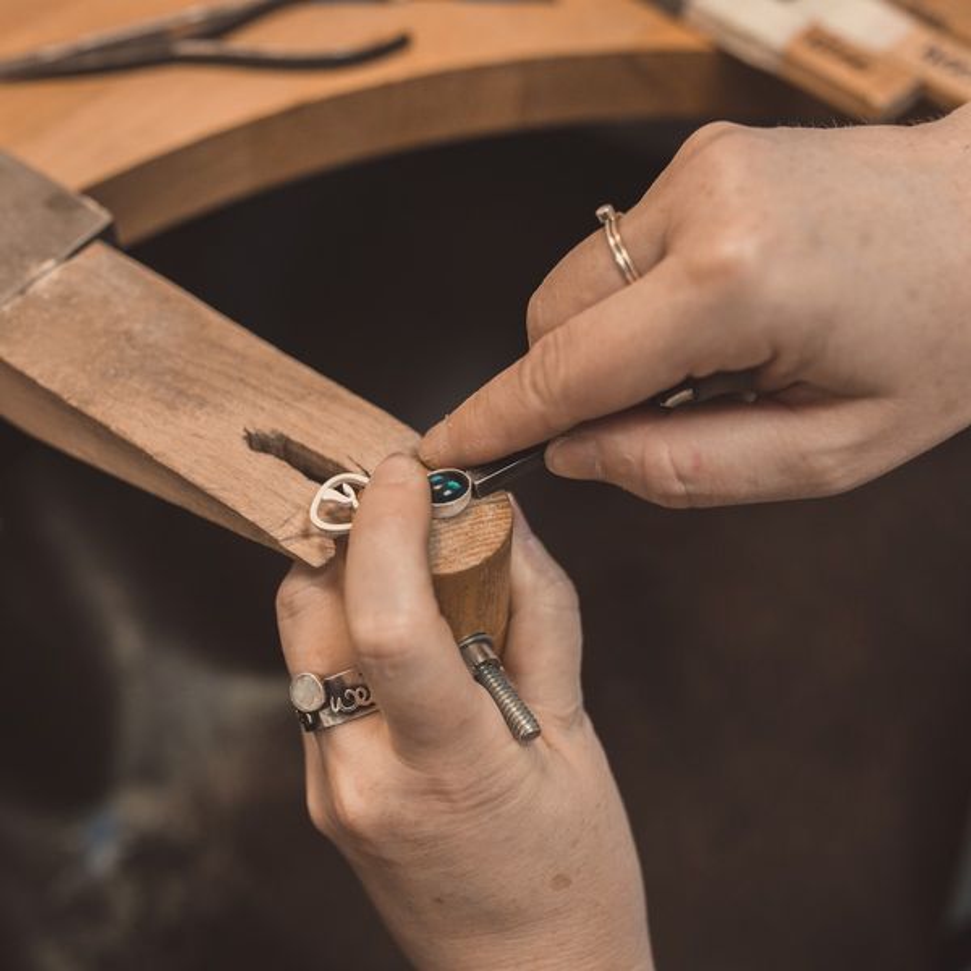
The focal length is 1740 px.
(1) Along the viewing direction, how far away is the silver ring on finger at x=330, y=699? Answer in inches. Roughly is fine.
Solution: 15
